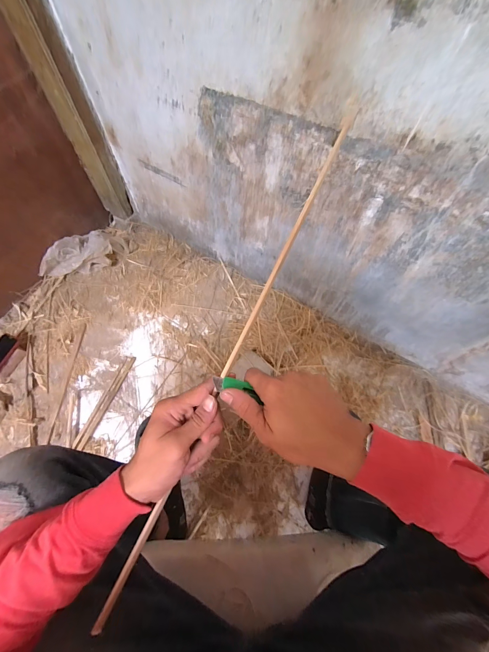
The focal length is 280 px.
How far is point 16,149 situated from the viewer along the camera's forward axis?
2.560ft

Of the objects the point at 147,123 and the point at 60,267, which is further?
the point at 60,267

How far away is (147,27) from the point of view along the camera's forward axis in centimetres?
54.7

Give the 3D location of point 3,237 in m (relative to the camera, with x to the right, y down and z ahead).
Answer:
(-0.739, -0.271, 0.854)

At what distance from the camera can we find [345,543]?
0.549 m

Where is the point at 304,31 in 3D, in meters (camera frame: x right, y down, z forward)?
(0.093, -0.455, 0.431)

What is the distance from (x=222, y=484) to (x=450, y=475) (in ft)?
2.130

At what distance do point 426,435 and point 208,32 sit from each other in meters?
1.072

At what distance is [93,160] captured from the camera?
2.935 feet

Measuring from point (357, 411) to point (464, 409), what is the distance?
0.332 metres

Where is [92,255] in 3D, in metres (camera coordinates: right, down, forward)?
(-0.546, -0.254, 1.000)

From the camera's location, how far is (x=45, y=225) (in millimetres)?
933

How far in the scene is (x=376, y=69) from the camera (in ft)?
1.379

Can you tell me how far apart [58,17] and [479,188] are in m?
0.946

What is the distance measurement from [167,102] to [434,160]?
0.590 m

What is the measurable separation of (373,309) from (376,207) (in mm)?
340

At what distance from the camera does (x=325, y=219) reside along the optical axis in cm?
67.6

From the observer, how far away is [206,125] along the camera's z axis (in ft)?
2.133

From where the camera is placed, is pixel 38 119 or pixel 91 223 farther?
pixel 91 223

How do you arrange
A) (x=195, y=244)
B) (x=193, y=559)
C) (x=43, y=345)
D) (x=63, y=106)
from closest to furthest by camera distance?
(x=193, y=559) < (x=63, y=106) < (x=43, y=345) < (x=195, y=244)

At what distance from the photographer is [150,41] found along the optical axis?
56.6cm

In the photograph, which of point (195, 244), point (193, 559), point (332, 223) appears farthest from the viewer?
point (195, 244)

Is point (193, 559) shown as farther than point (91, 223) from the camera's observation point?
No
